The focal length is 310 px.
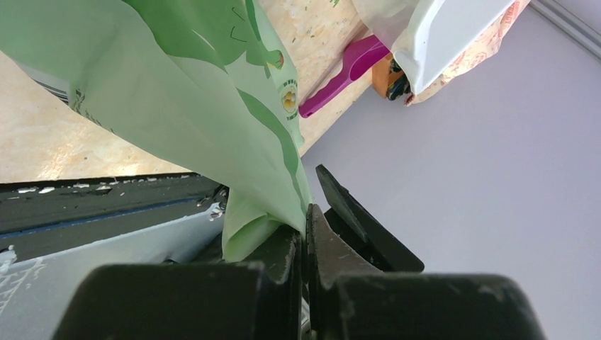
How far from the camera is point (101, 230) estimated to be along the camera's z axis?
0.398 meters

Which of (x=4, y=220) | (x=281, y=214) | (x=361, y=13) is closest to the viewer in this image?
(x=281, y=214)

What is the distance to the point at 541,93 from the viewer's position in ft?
2.501

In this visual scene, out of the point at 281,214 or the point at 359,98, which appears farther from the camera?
the point at 359,98

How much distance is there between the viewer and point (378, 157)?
89.6 centimetres

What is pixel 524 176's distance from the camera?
2.570 ft

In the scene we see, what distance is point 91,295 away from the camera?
0.104 feet

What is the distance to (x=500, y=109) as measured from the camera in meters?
0.794

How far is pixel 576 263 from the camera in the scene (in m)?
0.755

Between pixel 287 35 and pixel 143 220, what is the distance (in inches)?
13.51

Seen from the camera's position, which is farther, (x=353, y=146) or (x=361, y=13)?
(x=353, y=146)

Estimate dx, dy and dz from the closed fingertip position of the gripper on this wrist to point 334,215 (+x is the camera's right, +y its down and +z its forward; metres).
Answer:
(0.028, 0.025, 0.146)

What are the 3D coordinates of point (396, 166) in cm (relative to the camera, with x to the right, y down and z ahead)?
(26.2, -0.9, 88.2)

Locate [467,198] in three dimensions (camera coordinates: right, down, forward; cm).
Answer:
(44.0, 7.8, 82.8)

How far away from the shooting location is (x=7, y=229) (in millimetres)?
286

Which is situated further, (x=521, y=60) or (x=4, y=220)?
(x=521, y=60)

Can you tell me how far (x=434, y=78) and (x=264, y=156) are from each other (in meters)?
0.407

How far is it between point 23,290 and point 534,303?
104.7cm

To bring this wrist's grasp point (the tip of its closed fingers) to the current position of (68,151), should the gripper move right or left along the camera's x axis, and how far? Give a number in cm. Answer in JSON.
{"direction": "left", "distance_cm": 21.1}

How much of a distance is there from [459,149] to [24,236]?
0.884 metres

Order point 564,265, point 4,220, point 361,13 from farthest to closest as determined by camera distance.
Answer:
point 564,265
point 361,13
point 4,220

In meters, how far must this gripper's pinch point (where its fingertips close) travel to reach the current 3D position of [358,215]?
0.114

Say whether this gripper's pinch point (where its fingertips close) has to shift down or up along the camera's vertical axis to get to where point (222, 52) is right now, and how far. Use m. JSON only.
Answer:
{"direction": "up", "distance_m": 0.079}

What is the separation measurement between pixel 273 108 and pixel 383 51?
41.9 cm

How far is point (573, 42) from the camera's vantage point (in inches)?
28.91

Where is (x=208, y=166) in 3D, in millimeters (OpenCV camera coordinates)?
(-36, -1, 113)

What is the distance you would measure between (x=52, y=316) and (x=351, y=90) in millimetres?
721
